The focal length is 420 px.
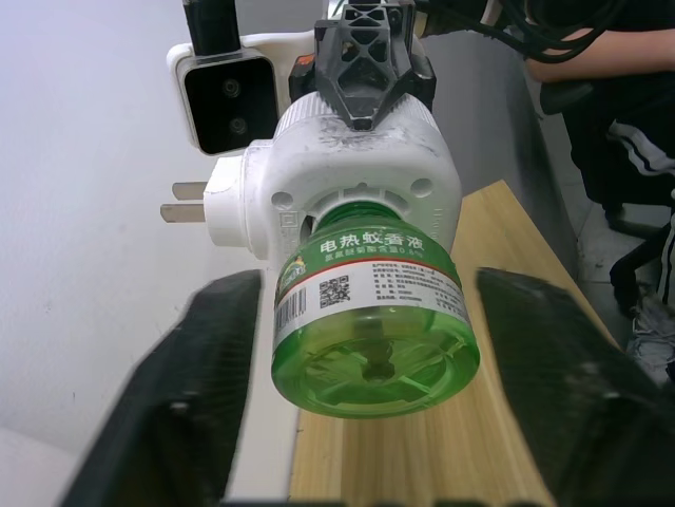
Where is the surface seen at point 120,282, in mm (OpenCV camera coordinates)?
(-182, 27, 355)

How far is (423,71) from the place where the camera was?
0.147 m

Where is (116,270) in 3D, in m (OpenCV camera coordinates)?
(-0.186, 0.017, 0.357)

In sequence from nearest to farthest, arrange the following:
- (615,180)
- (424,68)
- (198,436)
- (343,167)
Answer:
1. (198,436)
2. (343,167)
3. (424,68)
4. (615,180)

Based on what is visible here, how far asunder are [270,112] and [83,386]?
0.229 meters

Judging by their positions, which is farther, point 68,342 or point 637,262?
point 637,262

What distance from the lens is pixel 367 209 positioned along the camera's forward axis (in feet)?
0.348

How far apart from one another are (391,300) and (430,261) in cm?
1.5

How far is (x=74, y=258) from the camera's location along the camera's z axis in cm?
32.4

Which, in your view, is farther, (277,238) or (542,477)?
(277,238)

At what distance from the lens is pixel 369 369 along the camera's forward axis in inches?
3.10

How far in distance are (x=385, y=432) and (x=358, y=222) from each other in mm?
320

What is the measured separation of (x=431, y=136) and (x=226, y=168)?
0.058 m

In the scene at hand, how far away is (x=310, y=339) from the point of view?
0.073 metres

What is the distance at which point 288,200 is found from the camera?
10.8cm

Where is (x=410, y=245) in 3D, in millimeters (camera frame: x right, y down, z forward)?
(14, -1, 82)

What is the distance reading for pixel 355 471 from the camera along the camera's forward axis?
35.0cm

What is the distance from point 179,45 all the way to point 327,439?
33.9 cm

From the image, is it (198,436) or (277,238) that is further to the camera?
(277,238)

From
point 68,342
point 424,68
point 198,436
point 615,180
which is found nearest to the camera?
point 198,436

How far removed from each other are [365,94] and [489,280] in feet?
0.188

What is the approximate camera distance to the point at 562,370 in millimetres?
65

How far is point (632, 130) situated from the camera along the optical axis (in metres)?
0.836
